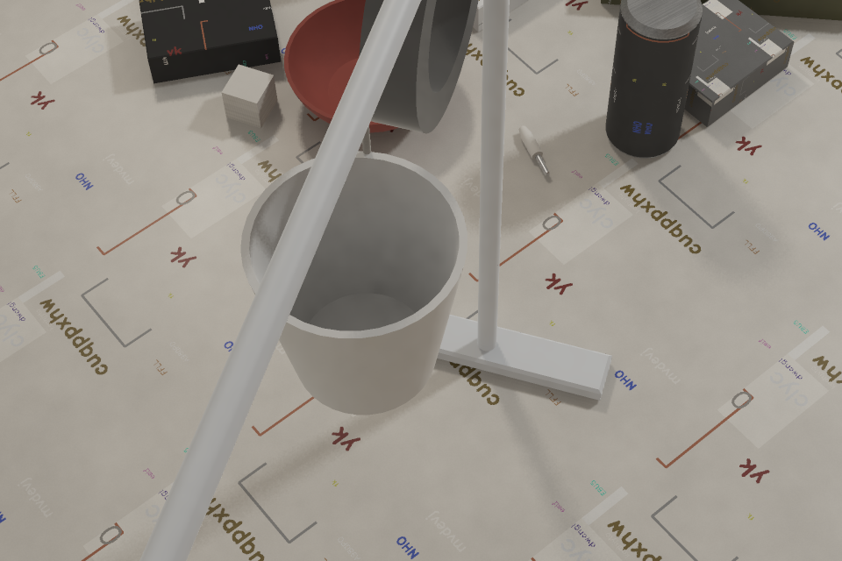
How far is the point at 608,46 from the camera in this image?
1178 mm

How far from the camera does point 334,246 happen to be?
60.7cm

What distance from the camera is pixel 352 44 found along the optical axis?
117.0 cm

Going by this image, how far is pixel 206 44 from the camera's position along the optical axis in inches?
45.29

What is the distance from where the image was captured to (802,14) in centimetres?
118.6

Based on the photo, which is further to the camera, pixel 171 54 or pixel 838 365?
pixel 171 54

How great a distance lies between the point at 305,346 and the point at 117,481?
0.476 metres

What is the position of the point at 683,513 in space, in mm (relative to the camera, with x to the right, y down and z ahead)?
(162, 143, 971)

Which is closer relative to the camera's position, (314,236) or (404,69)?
(314,236)

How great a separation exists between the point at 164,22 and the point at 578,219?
0.340 m

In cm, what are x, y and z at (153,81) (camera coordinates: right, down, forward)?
(-19.7, -14.7, 116.5)

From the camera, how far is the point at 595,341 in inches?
40.92

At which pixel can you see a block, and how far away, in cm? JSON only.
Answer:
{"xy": [249, 95], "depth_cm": 112.3}

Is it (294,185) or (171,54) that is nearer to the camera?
(294,185)

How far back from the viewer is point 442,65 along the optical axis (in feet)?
2.279

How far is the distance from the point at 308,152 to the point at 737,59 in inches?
12.38

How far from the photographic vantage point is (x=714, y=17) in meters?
1.153

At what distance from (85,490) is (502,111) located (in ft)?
1.226

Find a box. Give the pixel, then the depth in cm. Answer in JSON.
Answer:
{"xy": [732, 59], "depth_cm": 113.1}
